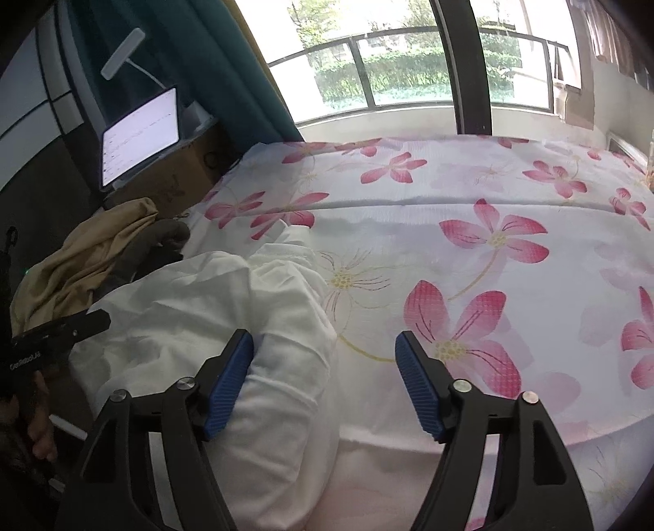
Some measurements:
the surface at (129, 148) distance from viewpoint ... 14.8 in
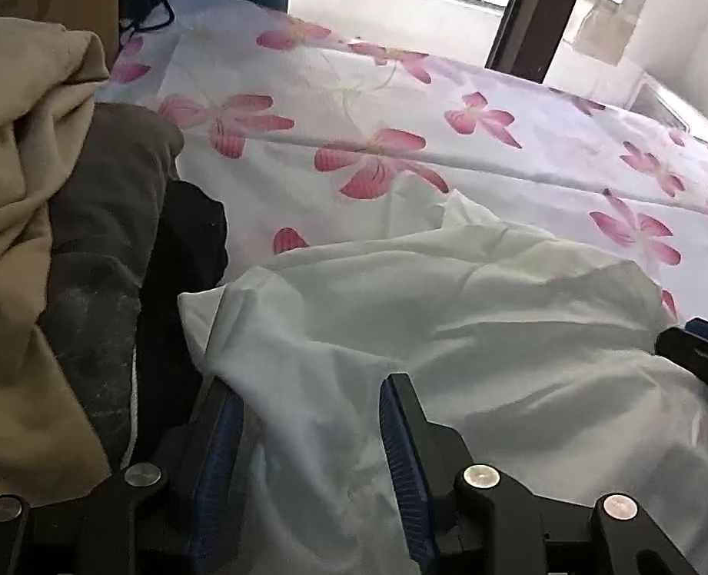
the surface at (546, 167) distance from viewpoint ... 15.8 in
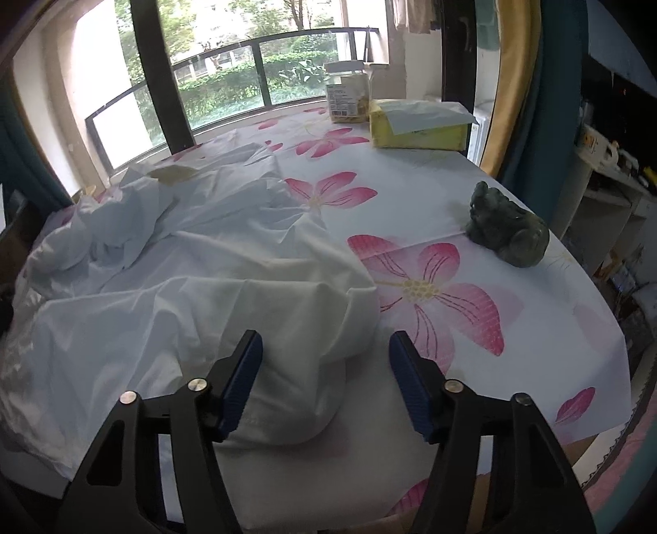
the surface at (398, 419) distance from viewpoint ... 3.9 in
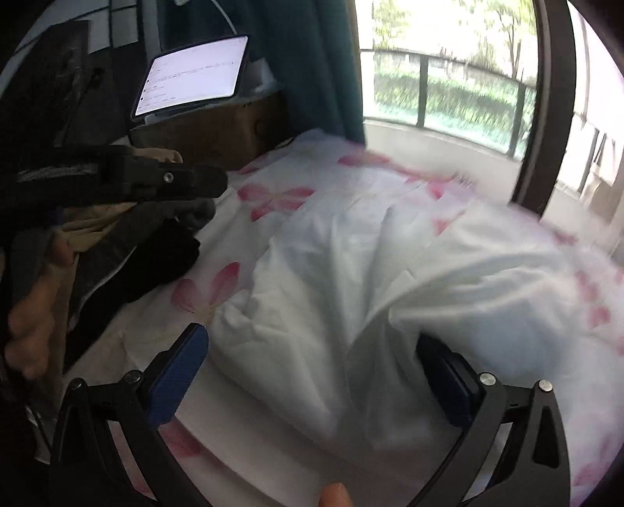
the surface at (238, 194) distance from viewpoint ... 12.1 in
